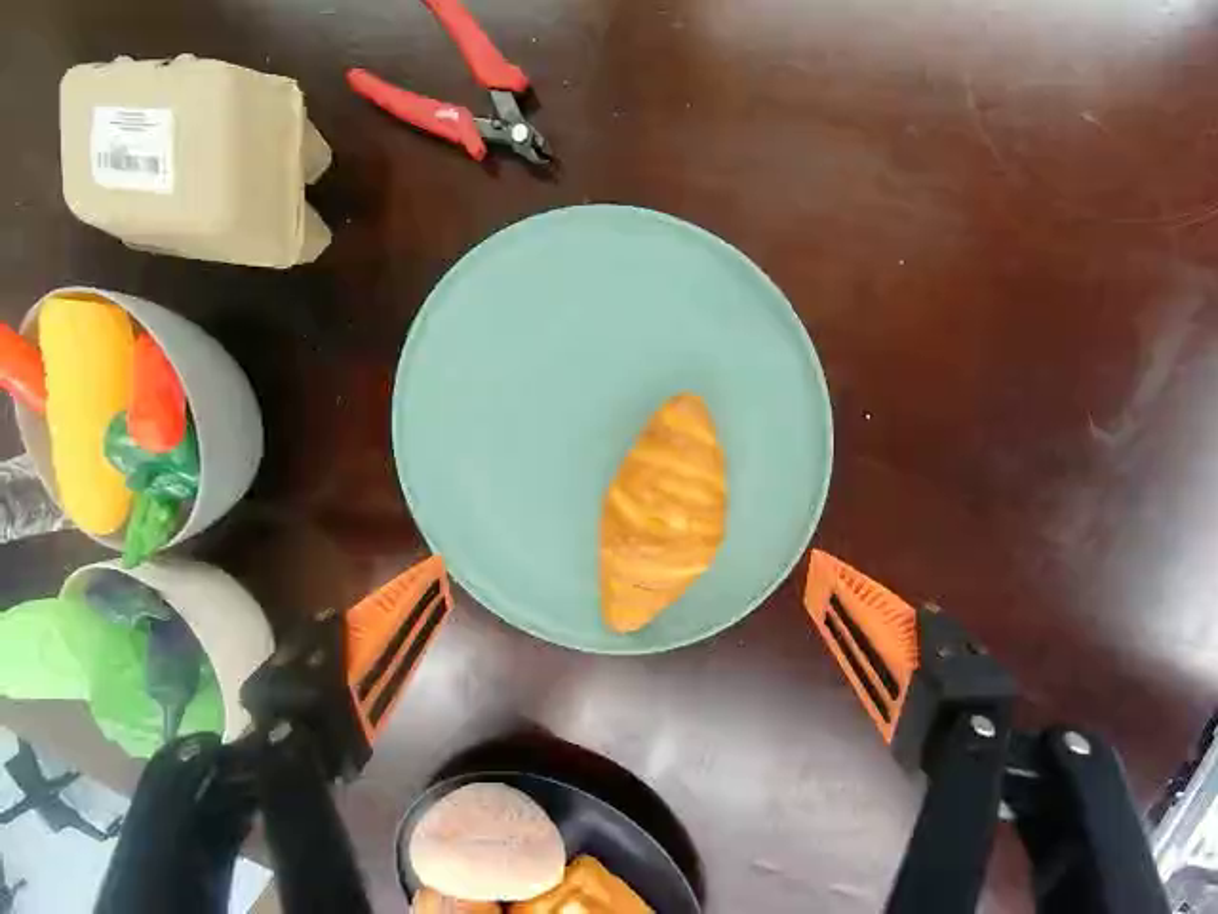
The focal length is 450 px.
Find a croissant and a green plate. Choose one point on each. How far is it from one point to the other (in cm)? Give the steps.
Croissant: pixel (665, 516), depth ≈ 23.1 cm
Green plate: pixel (507, 360), depth ≈ 26.6 cm
Offset across the image ≈ 12.6 cm
Depth offset = 26.6 - 23.1 = 3.5 cm
Total distance = √(offset across the image² + depth offset²) = √(12.6² + 3.5²) = 13.1 cm
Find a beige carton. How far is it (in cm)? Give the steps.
Location: (189, 160)
Opposite edges: (192, 258), (197, 58)
Apparent span = √((197 - 192)² + (258 - 58)²) = 200 px
True span ≈ 9.6 cm
Depth = focal length · true span / apparent span = 450 · 9.6 / 200 = 21.6 cm
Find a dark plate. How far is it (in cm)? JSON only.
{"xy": [665, 859], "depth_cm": 32.6}
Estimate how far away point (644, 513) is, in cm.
23.2
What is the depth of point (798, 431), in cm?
24.2
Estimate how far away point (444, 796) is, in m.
0.34
